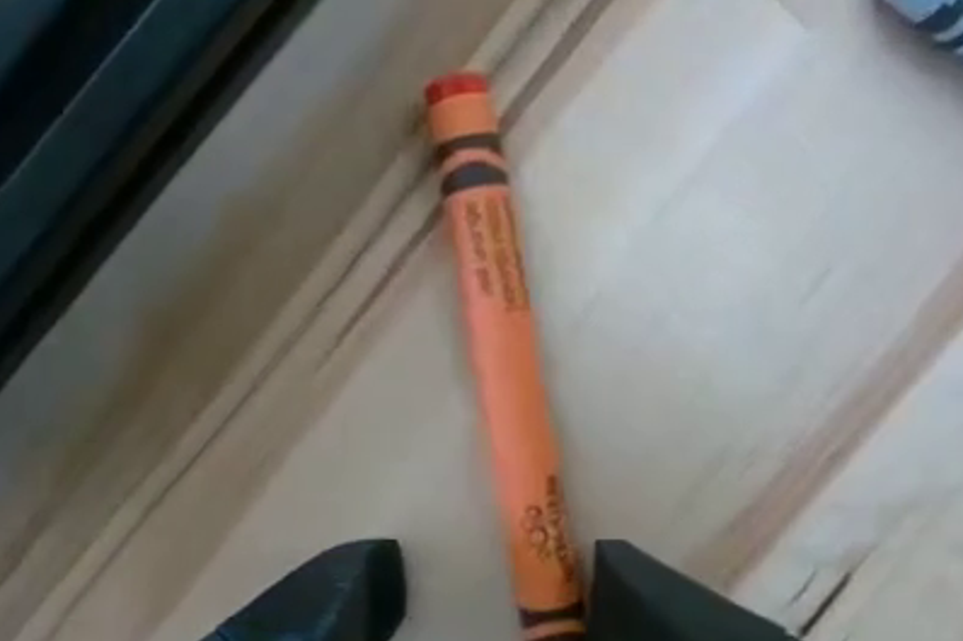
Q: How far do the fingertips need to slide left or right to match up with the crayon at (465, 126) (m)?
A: Left 0.005 m.
